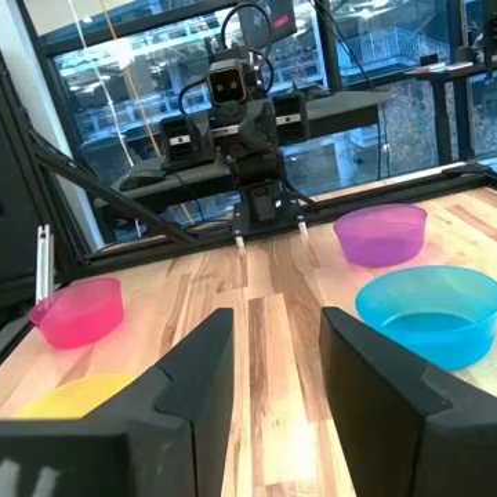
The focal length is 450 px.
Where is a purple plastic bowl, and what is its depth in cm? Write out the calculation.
Position in the image: (395, 240)
Edge pixels: (337, 235), (424, 235)
Apparent size = 424 - 337 = 87 px
Real size ≈ 10.7 cm
Depth = focal length × real size / apparent size = 450 × 10.7 / 87 = 55.3 cm
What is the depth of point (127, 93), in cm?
345.1
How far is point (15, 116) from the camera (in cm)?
71.5
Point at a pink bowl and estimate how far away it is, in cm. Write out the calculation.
Position in the image: (61, 322)
Edge pixels: (42, 332), (121, 295)
Apparent size = √((121 - 42)² + (332 - 295)²) = 87 px
Real size ≈ 10.5 cm
Depth = focal length × real size / apparent size = 450 × 10.5 / 87 = 54.3 cm
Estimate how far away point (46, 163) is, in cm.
75.1
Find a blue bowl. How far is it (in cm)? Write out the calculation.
Position in the image: (432, 304)
Edge pixels: (378, 279), (493, 336)
Apparent size = √((493 - 378)² + (336 - 279)²) = 128 px
Real size ≈ 11.4 cm
Depth = focal length × real size / apparent size = 450 × 11.4 / 128 = 40.1 cm
